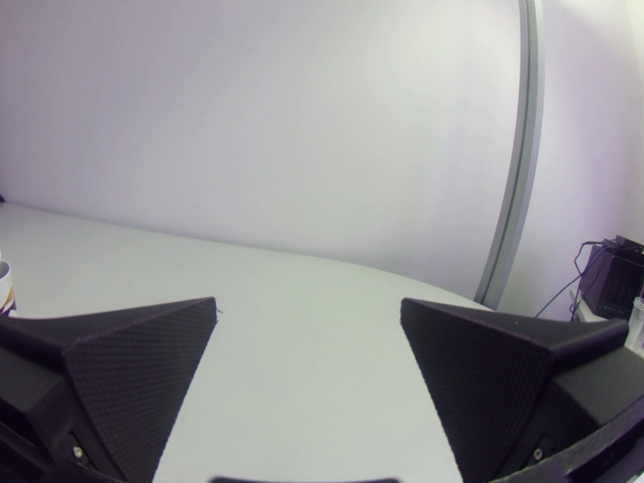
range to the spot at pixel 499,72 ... 740 millimetres.
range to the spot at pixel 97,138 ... 657 millimetres.
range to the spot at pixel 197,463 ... 194 millimetres.
